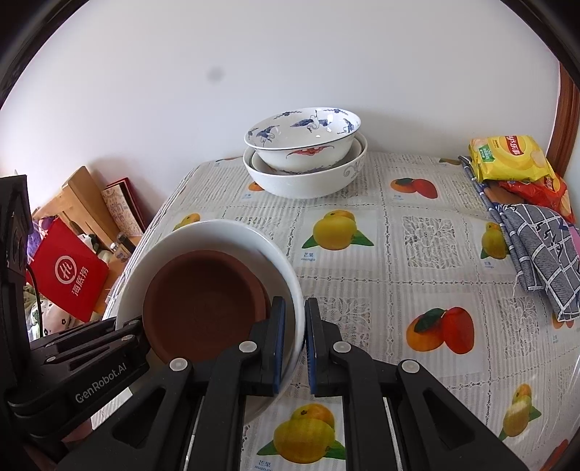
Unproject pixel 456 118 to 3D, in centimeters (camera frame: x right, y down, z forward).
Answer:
(33.4, -26.5, 31.2)

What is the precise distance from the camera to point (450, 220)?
0.874ft

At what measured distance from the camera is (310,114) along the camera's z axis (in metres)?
0.361

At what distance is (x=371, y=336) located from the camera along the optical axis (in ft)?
0.654

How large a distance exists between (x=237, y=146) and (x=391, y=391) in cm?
51.3

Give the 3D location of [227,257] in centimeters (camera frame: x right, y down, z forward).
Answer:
(-3.8, 0.6, 12.3)

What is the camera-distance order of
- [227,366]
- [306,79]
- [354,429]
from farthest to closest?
[306,79] → [227,366] → [354,429]

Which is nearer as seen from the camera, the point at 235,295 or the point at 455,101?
the point at 235,295

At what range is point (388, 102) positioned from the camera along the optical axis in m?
0.334

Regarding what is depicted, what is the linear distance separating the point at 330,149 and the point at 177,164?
1.473 ft

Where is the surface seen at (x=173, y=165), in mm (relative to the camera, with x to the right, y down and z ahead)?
(-329, -223, 512)

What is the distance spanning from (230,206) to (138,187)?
0.480 meters

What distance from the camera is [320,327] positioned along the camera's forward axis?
9.1 centimetres

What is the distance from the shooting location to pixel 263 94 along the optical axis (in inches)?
14.31

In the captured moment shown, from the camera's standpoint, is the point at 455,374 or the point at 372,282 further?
the point at 372,282

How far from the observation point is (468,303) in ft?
0.631

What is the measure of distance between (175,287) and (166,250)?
0.031 m

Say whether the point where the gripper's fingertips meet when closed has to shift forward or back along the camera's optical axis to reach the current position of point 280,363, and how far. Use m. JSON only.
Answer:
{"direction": "back", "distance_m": 0.054}

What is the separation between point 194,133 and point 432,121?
0.526 meters

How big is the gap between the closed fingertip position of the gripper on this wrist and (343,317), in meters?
0.107

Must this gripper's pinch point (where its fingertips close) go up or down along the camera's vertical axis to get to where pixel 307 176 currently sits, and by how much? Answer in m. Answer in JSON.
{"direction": "up", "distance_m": 0.124}

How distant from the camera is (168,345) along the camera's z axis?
0.325 ft

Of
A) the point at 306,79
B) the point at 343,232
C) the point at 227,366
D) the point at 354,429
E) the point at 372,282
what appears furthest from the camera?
the point at 306,79

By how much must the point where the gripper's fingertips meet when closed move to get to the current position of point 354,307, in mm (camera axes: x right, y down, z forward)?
(62, 27, 93)

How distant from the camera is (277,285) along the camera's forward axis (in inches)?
4.73

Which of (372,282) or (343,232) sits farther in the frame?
(343,232)

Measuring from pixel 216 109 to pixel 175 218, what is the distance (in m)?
0.249
